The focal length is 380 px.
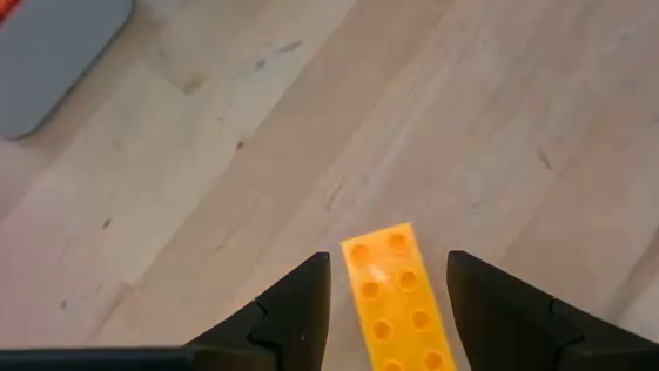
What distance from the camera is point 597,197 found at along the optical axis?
166 millimetres

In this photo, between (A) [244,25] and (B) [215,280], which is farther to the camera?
(A) [244,25]

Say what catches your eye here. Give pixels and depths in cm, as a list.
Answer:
- yellow brick (397, 308): 15.0 cm

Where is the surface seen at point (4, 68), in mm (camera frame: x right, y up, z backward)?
(-168, 60, -207)

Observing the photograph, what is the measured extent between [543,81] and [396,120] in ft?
0.248

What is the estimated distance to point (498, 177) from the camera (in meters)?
0.177

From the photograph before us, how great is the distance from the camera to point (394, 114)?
197 millimetres

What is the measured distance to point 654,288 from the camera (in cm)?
15.2

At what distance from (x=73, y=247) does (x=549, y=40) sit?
276 mm

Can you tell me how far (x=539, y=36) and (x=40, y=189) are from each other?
289 mm

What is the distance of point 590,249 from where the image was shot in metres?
0.161

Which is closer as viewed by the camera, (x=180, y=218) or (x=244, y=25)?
(x=180, y=218)

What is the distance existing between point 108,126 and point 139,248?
0.255ft

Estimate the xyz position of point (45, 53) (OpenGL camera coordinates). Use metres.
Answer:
(-0.156, 0.072, -0.219)

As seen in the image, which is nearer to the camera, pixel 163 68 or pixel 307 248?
pixel 307 248

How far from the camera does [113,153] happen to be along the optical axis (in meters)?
0.224

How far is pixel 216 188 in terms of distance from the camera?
20.6 centimetres

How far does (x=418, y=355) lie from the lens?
5.69 inches
